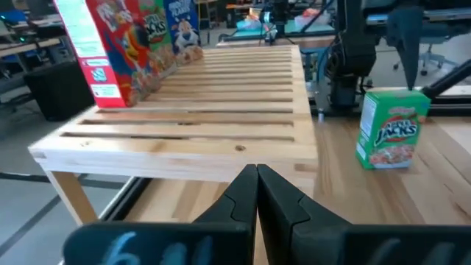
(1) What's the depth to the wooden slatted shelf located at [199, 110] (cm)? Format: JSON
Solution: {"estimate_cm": 25.4}
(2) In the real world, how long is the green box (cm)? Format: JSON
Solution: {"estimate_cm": 12.9}
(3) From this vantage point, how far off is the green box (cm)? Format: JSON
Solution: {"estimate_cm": 35.6}
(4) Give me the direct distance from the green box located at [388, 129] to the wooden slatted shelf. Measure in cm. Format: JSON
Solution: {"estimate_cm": 28.8}
